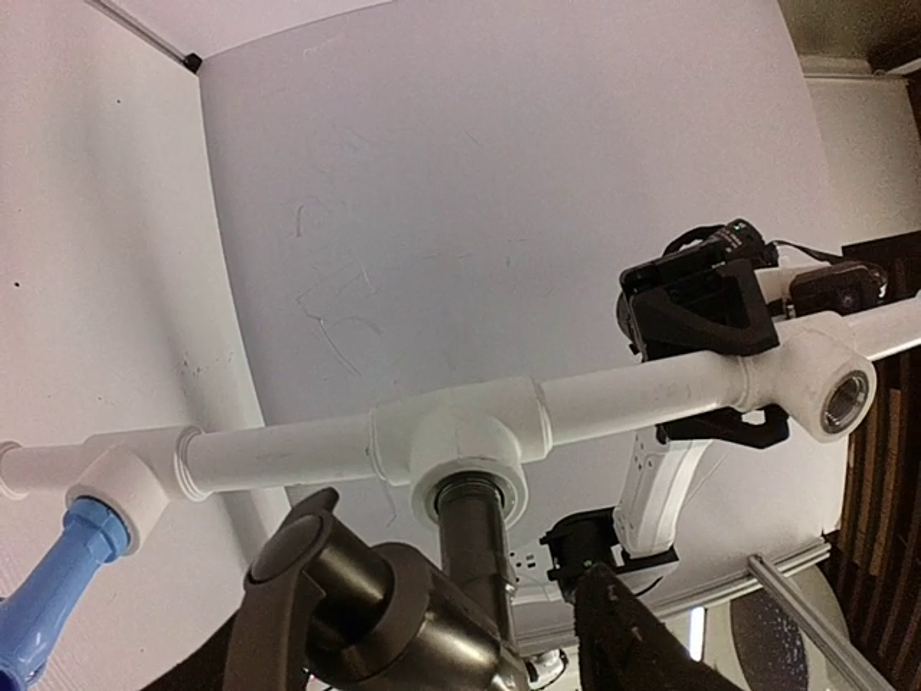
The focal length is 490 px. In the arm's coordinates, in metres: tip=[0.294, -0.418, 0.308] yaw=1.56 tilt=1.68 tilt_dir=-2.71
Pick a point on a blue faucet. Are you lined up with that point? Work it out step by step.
Blue faucet: at (72, 575)
Spot straight below the gripper: (400, 594)
Error right in the picture ≈ -0.002 m
Error up in the picture ≈ 0.025 m
Picture right, in the arm's axes = (cos(yaw), sin(yaw)) = (cos(1.56), sin(1.56)) = (0.011, 1.000)
Picture up, in the arm's axes = (-sin(yaw), cos(yaw)) = (-1.000, 0.011)
Move = error right × picture right + error up × picture up = -0.002 × (0.011, 1.000) + 0.025 × (-1.000, 0.011) = (-0.025, -0.002) m
Target = tip + move = (0.294, -0.418) + (-0.025, -0.002) = (0.269, -0.420) m
Length of the move = √((-0.025)² + (-0.002)²) = 0.025 m
Lined up (within 0.02 m)? 0.025 ≥ 0.02, so no
